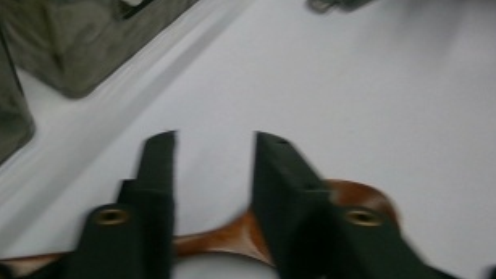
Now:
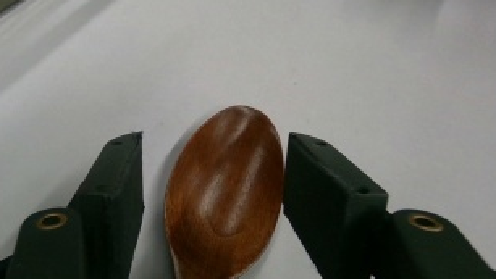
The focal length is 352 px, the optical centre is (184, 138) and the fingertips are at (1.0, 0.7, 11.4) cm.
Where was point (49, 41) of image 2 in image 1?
[139, 103]
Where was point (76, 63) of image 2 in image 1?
[163, 122]
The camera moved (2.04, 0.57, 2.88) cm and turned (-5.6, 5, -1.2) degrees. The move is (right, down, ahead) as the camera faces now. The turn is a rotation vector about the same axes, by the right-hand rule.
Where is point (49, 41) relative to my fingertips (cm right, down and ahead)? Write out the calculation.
In image 1: (139, 103)
Lens distortion: small
Without the rotation = (139, 103) rotated by (5.6, -5, 1.2) degrees = (108, 66)
Disparity in x = 108 − 49 = 59 px
Pixels from centre = 108 − 184 = -76 px
Depth = (focal length × move right − pixels from centre × move ahead) ÷ disparity = (352 × 2.04 − (-76) × 2.88) ÷ 59 = (718.08 − (-218.88)) ÷ 59 = 936.96 ÷ 59 = 15.9 cm
Right of the camera = (x − centre x) × depth ÷ focal length = (49 − 184) × 15.9 ÷ 352 = -6.1 cm
Down from the camera = (y − centre y) × depth ÷ focal length = (41 − 138) × 15.9 ÷ 352 = -4.4 cm
Offset = (right, down, depth) − fingertips = (-6.1, -4.4, 15.9) − (1.0, 0.7, 11.4) = (-7.1, -5.1, 4.5) cm
Would the fingertips close on that exact spot? no
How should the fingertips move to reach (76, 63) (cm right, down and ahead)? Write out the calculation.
In image 1: (163, 122)
Lens distortion: small
Without the rotation = (163, 122) rotated by (5.6, -5, 1.2) degrees = (132, 86)
Disparity in x = 132 − 76 = 56 px
Pixels from centre = 132 − 184 = -52 px
Depth = (focal length × move right − pixels from centre × move ahead) ÷ disparity = (352 × 2.04 − (-52) × 2.88) ÷ 56 = (718.08 − (-149.76)) ÷ 56 = 867.84 ÷ 56 = 15.5 cm
Right of the camera = (x − centre x) × depth ÷ focal length = (76 − 184) × 15.5 ÷ 352 = -4.8 cm
Down from the camera = (y − centre y) × depth ÷ focal length = (63 − 138) × 15.5 ÷ 352 = -3.3 cm
Offset = (right, down, depth) − fingertips = (-4.8, -3.3, 15.5) − (1.0, 0.7, 11.4) = (-5.8, -4.0, 4.1) cm
Would the fingertips close on that exact spot? no
